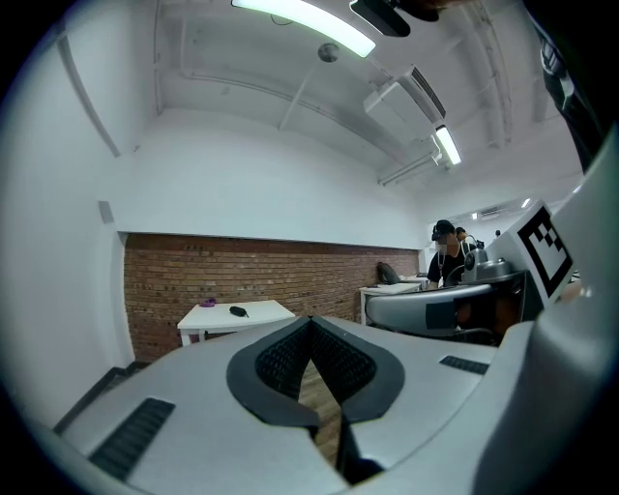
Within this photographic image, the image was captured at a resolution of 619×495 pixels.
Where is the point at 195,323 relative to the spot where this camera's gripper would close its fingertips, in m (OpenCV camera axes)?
(-0.774, 0.471, 0.675)

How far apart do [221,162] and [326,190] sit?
4.662 feet

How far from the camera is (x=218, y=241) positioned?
141.3cm

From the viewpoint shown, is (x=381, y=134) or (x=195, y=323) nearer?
(x=195, y=323)

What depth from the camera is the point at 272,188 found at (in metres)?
1.648

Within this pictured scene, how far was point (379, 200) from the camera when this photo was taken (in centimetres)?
274.7

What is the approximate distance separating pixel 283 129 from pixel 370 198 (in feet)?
6.384

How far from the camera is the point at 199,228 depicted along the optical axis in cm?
121.3

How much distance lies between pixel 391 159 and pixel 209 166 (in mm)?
3294

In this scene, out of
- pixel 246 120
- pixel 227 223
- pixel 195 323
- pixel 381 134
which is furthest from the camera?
pixel 381 134

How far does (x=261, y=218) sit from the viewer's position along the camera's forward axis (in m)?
1.536

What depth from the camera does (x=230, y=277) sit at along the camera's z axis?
4.655 ft

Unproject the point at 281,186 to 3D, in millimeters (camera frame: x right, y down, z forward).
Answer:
(-323, -753, 1712)

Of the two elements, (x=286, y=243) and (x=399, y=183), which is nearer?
(x=286, y=243)

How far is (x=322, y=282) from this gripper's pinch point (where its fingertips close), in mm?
1903

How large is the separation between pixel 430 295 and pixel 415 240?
4315mm

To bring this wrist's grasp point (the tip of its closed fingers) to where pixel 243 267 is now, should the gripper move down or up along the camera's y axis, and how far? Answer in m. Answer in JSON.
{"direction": "down", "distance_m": 0.170}

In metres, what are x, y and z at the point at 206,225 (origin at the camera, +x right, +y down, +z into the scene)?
(-0.988, -0.206, 1.248)

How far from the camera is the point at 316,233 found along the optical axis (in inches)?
73.04

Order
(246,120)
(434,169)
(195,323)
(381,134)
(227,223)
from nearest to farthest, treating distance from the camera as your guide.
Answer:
1. (195,323)
2. (227,223)
3. (246,120)
4. (381,134)
5. (434,169)

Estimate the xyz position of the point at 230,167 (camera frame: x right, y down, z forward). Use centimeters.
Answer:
(-87.7, -90.0, 142.6)

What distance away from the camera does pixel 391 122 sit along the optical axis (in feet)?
4.672

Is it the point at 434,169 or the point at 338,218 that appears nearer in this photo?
the point at 338,218

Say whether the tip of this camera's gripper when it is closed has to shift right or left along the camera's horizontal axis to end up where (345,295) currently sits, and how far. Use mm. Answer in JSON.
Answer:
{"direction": "right", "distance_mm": 564}

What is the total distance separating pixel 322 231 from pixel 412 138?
2.011 metres

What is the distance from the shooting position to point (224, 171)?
138.8 centimetres

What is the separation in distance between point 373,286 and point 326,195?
165.7 cm
